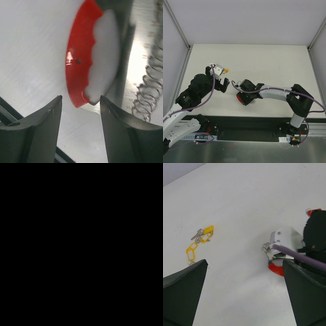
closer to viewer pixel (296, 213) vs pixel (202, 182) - pixel (296, 213)
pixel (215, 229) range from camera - 47 cm
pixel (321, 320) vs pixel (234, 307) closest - pixel (321, 320)
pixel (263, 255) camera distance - 42 cm
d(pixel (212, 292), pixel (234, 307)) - 8 cm
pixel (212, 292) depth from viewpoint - 39 cm
